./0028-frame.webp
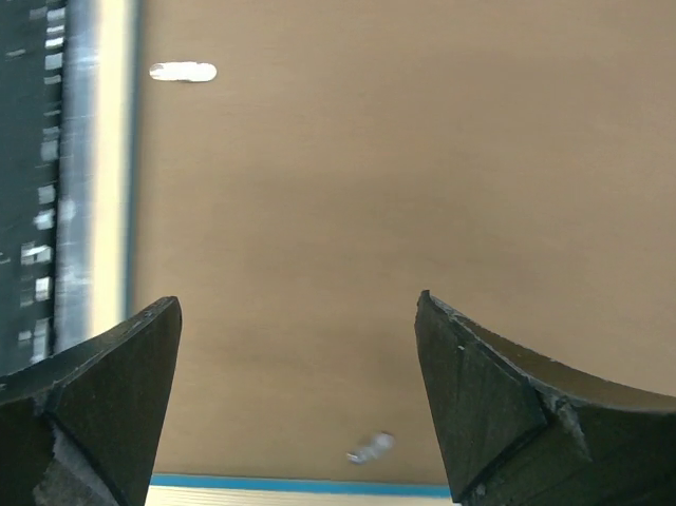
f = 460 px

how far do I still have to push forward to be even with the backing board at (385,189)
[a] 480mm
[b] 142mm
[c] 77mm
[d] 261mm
[c]
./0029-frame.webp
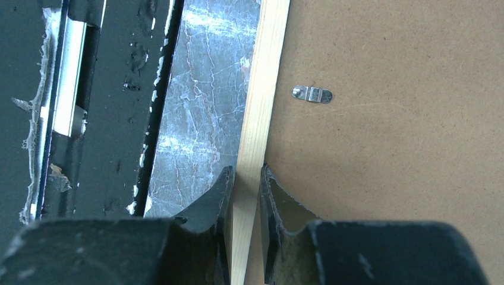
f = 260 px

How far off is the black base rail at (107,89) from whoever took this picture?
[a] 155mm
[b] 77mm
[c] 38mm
[a]
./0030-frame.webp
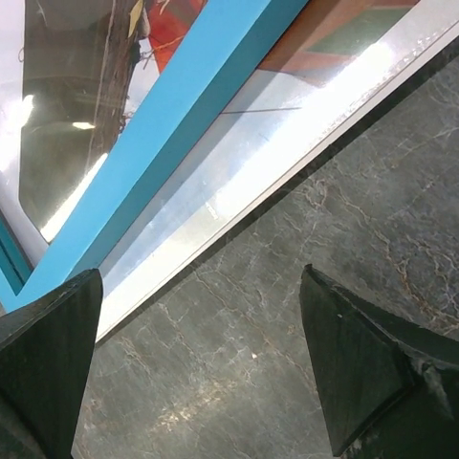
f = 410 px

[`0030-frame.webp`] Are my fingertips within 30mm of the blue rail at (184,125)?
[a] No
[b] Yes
[a]
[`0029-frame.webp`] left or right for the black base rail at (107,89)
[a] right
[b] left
[b]
